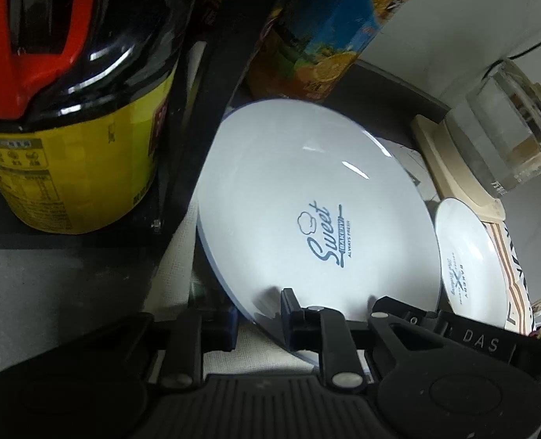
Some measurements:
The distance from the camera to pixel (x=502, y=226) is 43.6 cm.
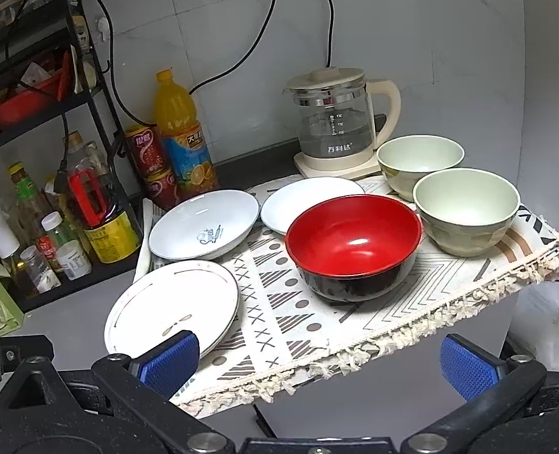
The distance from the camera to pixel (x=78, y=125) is 68.4 cm.
